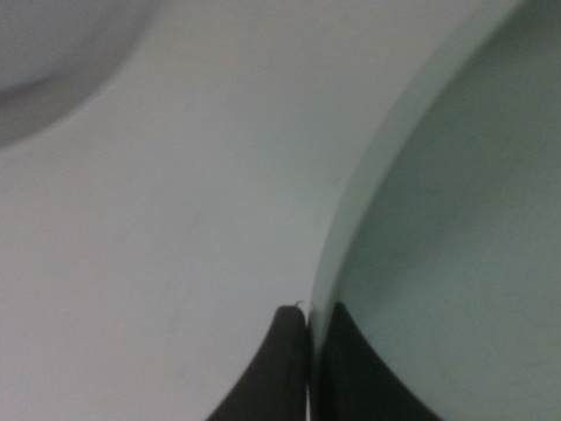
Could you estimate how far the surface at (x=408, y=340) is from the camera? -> 13.9 cm
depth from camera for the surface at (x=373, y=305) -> 13.3 cm
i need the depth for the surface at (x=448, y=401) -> 15.1 cm
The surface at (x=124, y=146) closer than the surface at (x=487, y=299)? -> nope
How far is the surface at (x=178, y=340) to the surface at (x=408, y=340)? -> 11.2 cm
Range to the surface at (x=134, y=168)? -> 20.5 cm
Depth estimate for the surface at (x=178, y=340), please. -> 21.9 cm
